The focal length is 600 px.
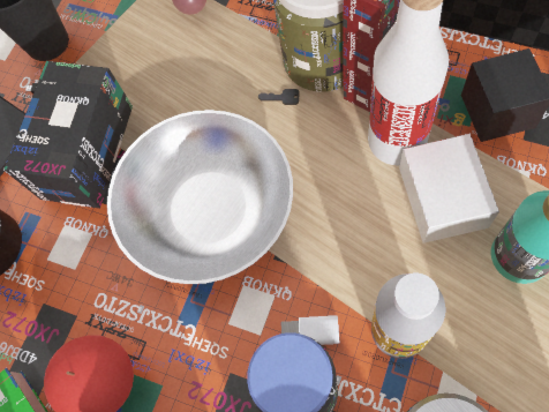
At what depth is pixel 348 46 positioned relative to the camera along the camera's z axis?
1.775ft

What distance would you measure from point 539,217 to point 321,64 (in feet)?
0.835

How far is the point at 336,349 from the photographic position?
21.14 inches

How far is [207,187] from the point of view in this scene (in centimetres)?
60.6

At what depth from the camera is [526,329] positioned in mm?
524

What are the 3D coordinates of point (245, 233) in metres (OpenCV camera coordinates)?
(-0.028, 0.027, 0.582)

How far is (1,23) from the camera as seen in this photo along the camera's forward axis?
0.620 m

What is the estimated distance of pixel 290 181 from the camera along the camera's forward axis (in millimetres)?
555

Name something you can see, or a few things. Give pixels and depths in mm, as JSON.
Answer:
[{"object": "key", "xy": [284, 97], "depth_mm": 635}, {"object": "bottle", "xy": [541, 233], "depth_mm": 449}]

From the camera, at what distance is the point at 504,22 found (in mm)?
979

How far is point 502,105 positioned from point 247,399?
1.161ft

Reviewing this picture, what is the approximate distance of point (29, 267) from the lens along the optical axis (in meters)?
0.600

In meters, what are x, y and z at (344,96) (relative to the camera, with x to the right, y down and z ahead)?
(0.074, -0.115, 0.624)
